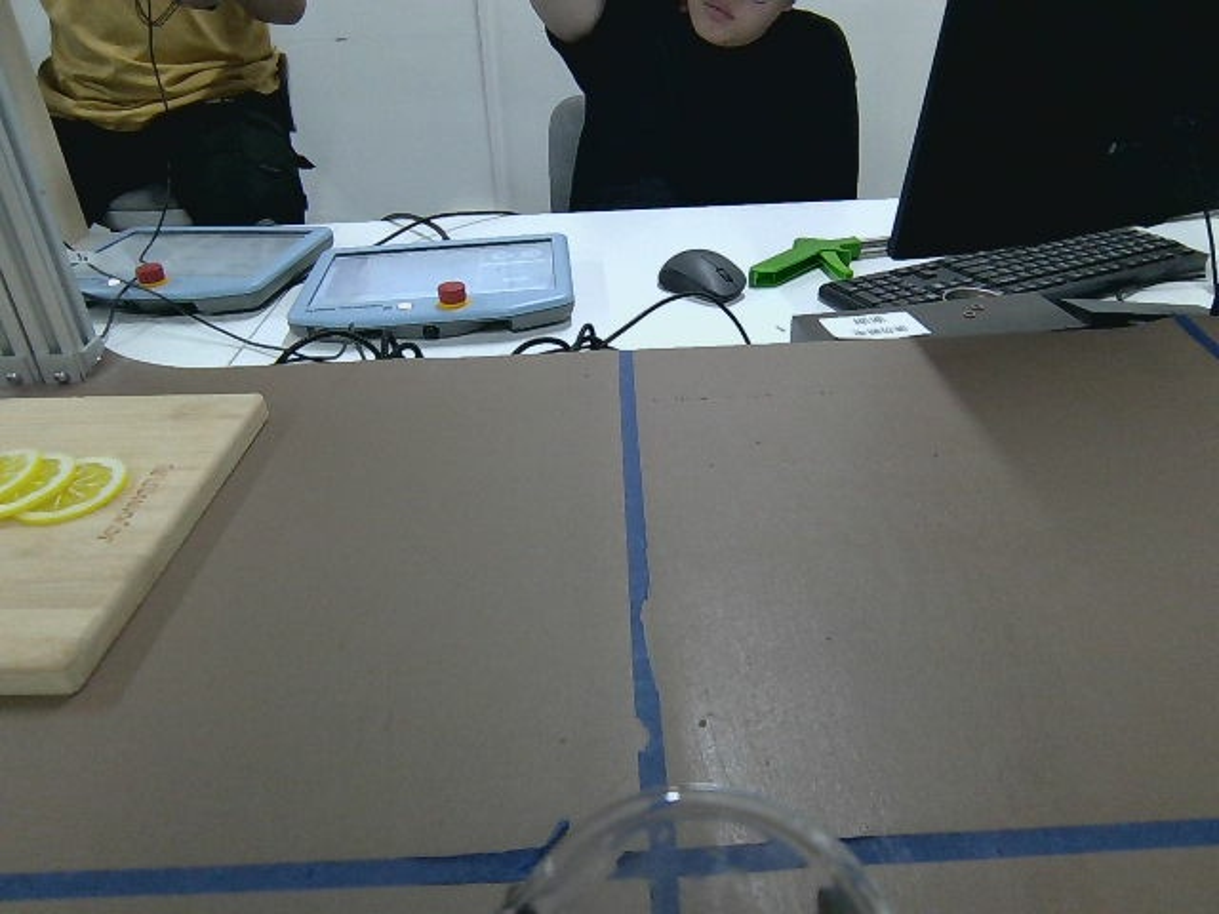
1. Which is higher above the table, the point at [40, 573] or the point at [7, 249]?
The point at [7, 249].
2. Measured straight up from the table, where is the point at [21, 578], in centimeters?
1.8 cm.
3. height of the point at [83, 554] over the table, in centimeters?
1.8 cm.
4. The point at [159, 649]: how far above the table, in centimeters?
0.0 cm.
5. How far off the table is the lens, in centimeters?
27.4 cm.
